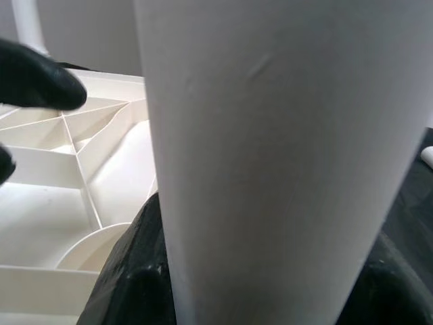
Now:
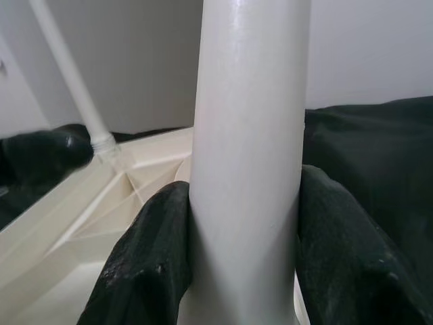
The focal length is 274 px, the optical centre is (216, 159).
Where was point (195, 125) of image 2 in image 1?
moved
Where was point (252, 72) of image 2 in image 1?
out of view
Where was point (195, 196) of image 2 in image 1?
moved
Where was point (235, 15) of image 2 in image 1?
out of view
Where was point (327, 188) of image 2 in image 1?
on the gripper
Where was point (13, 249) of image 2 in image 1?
out of view
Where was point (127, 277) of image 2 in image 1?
on the gripper
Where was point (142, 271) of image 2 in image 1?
on the gripper
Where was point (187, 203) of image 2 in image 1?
on the gripper
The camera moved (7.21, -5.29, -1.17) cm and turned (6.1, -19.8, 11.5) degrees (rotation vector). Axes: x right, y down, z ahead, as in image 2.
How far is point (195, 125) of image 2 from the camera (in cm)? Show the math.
Same point in image 1: it moved, so can't triangulate
Depth ≈ 8.2 cm
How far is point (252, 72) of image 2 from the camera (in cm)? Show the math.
Same point in image 1: out of view, so can't triangulate
Depth ≈ 7.2 cm
